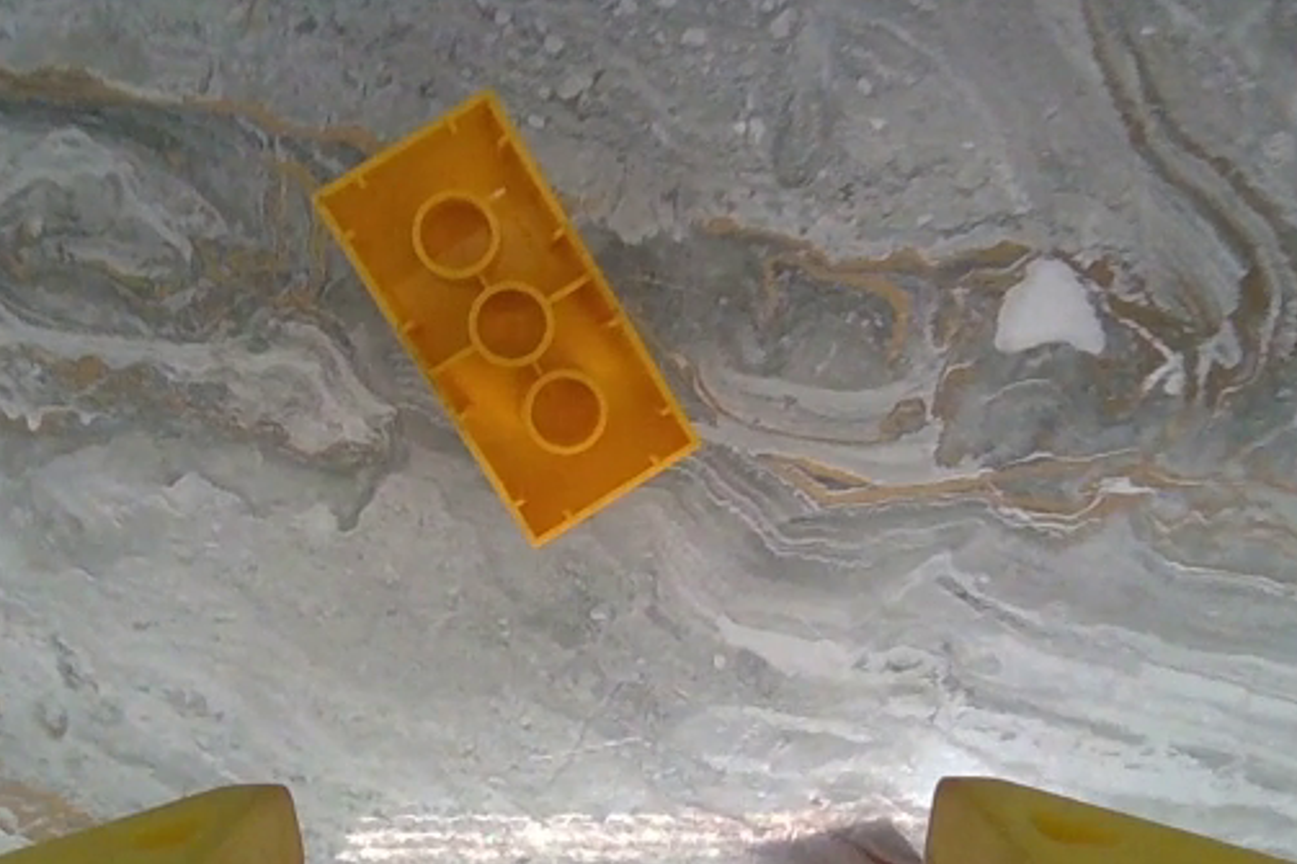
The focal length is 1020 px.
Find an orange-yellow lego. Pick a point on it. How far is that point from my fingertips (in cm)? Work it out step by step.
Where the fingertips would meet: pixel (609, 838), depth ≈ 9.3 cm
Orange-yellow lego: pixel (460, 238), depth ≈ 15.7 cm
Ahead = object depth - fingertip depth = 15.7 - 9.3 = 6.4 cm
Right of the fingertips ≈ -2.2 cm
Down from the fingertips ≈ -6.9 cm
Distance = sqrt(ahead^2 + right^2 + down^2) = sqrt(6.4^2 + (-2.2)^2 + (-6.9)^2) = 9.7 cm
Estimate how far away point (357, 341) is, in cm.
17.7
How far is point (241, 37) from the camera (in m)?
0.17
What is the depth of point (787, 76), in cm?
17.8
